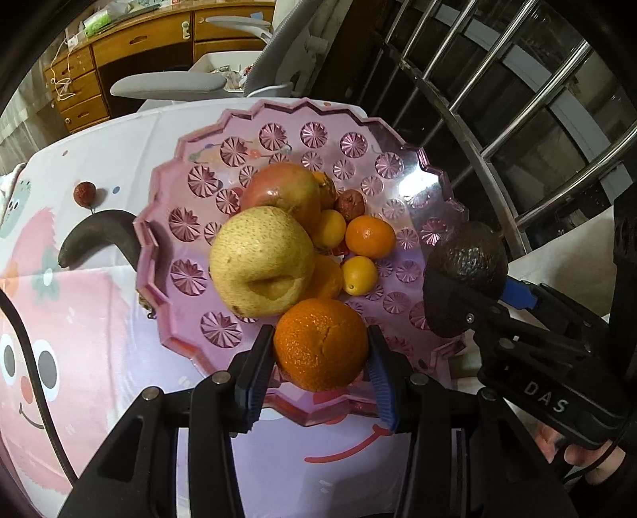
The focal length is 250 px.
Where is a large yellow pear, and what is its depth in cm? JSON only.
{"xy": [262, 254], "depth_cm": 12.4}
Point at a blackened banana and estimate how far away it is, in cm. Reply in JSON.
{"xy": [120, 231], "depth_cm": 16.4}
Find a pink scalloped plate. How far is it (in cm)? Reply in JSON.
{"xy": [195, 189], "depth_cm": 17.2}
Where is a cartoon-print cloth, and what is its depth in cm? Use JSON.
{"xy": [366, 459], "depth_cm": 17.0}
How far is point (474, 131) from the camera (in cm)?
29.2
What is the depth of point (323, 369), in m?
0.089
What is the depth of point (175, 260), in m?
0.146
